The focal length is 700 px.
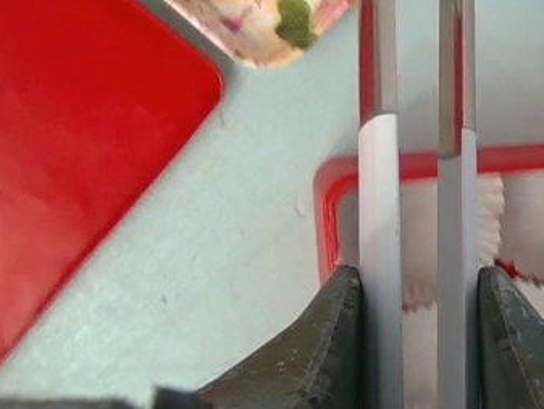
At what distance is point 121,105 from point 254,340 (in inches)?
5.01

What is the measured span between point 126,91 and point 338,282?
0.721ft

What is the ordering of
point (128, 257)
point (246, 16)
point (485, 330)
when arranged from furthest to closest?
point (128, 257), point (246, 16), point (485, 330)

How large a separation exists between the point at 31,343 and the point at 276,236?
0.122 metres

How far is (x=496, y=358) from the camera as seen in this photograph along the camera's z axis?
94mm

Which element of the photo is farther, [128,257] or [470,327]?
[128,257]

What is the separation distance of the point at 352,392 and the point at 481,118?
25.8cm

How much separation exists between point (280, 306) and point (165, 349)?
58 mm

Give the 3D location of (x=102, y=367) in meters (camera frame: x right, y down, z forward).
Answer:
(-0.078, 0.077, 0.355)

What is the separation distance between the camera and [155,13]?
1.052 feet

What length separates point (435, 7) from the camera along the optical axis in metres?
0.328

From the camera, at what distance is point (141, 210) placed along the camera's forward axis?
13.41 inches

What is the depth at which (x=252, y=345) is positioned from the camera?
0.355m

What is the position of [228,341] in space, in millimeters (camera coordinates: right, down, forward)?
(-20, 67, 355)

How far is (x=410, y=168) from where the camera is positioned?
0.300 metres

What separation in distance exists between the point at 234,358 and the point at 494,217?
0.478 feet

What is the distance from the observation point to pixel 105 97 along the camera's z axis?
328 millimetres

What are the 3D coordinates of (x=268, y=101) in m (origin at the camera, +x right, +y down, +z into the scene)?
(0.000, -0.048, 0.332)

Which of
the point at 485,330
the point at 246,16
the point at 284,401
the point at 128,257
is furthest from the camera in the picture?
the point at 128,257

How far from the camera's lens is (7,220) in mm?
339

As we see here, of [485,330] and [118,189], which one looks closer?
[485,330]

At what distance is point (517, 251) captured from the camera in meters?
0.328

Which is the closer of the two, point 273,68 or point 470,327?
point 470,327
